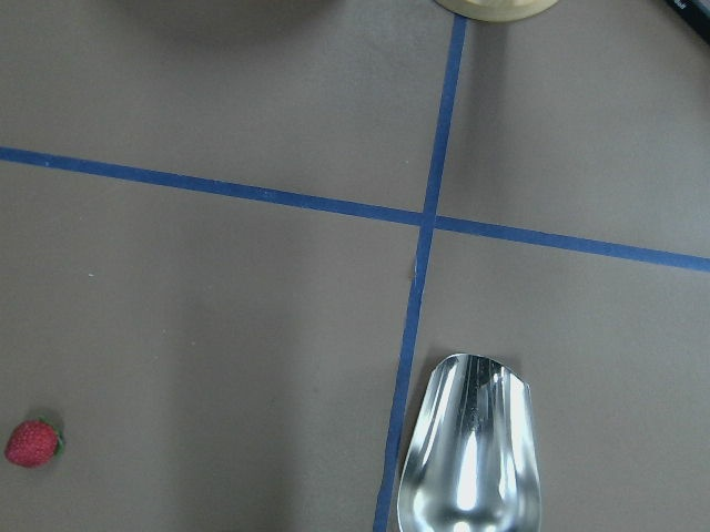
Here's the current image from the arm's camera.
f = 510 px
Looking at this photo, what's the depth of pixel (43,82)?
approximately 15.1 in
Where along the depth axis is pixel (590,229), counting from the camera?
approximately 15.4 in
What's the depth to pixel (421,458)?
approximately 14.5 in
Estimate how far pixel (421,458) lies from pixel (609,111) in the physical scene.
approximately 11.7 in
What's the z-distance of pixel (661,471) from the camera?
approximately 15.3 in
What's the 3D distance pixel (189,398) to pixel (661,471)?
approximately 14.2 in
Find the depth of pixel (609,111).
approximately 15.5 in
